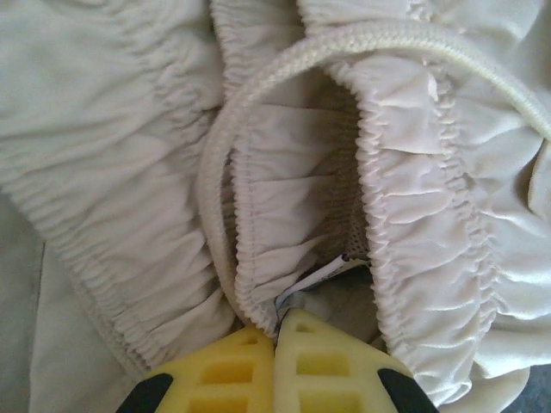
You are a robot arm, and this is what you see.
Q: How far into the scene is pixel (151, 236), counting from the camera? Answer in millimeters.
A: 87 mm.
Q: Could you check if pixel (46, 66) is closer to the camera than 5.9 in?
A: Yes.
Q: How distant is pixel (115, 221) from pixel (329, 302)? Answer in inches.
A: 2.7 in.
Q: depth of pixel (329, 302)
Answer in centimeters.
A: 10.9 cm.
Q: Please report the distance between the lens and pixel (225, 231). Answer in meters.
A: 0.089 m.
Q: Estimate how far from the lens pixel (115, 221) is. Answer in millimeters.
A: 84 mm.
